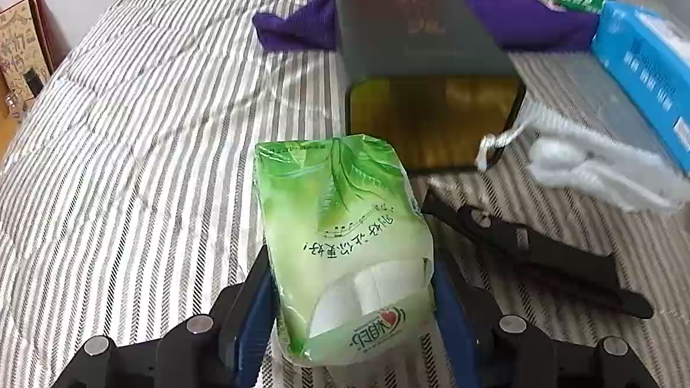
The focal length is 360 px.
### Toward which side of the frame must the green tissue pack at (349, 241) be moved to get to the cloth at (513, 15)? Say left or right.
right

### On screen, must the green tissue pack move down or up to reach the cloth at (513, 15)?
up

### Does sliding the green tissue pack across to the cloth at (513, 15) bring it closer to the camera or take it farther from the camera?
farther

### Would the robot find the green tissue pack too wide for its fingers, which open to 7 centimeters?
nope

